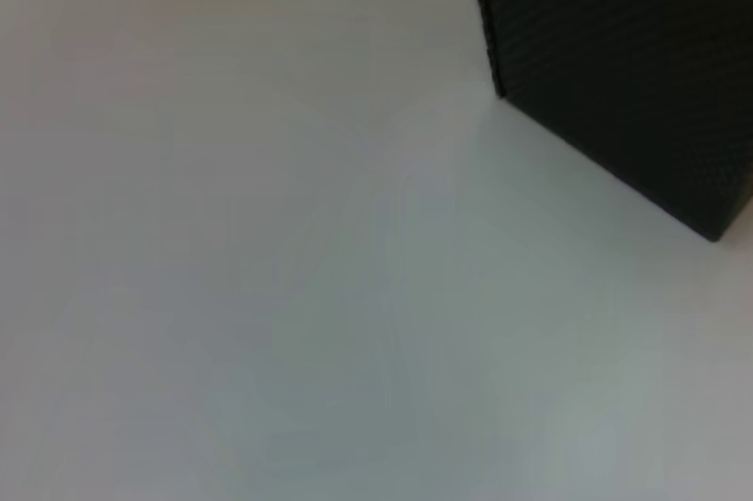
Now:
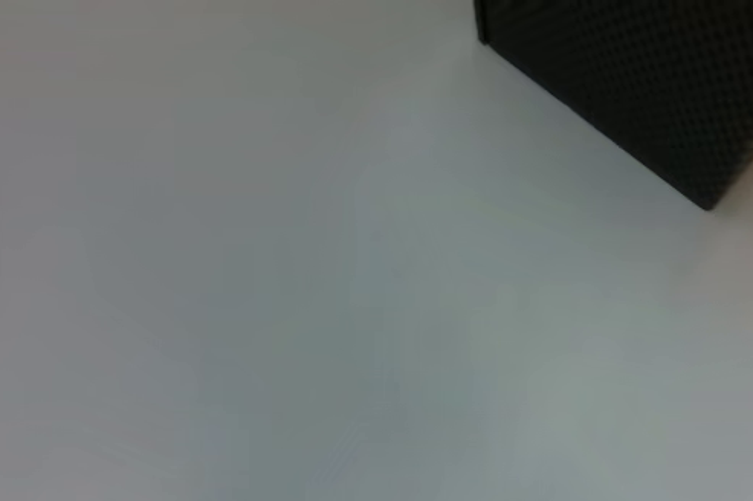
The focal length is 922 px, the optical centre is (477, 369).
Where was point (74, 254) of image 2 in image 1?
[137, 302]
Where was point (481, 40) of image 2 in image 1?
[498, 93]
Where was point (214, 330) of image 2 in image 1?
[264, 368]
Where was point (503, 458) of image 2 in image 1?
[529, 479]
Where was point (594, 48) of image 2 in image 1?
[599, 102]
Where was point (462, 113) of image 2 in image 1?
[483, 160]
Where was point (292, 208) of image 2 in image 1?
[331, 253]
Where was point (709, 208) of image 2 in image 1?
[715, 240]
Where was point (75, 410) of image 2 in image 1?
[142, 443]
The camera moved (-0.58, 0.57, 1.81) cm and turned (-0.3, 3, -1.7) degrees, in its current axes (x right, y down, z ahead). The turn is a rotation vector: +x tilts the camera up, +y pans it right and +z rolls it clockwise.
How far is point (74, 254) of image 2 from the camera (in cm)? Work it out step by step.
Same point in image 1: (137, 302)
Lens distortion: small
With the camera's turn undone = (137, 302) rotated by (0.3, -3, 1.7) degrees = (83, 285)
Parallax in y = 285 - 254 = 31 px
Pixels from centre = 285 - 369 = -84 px
Depth = (focal length × move down - pixels from centre × move ahead) / parallax = (922 × 0.57 - (-84) × 1.81) / 31 = (525.54 - (-152.04)) / 31 = 677.58 / 31 = 21.9 cm
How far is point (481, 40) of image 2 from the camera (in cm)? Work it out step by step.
Same point in image 1: (498, 93)
Lens distortion: small
With the camera's turn undone = (498, 93) rotated by (0.3, -3, 1.7) degrees = (458, 88)
Parallax in y = 88 - 40 = 48 px
Pixels from centre = 88 - 369 = -281 px
Depth = (focal length × move down - pixels from centre × move ahead) / parallax = (922 × 0.57 - (-281) × 1.81) / 48 = (525.54 - (-508.61)) / 48 = 1034.15 / 48 = 21.5 cm
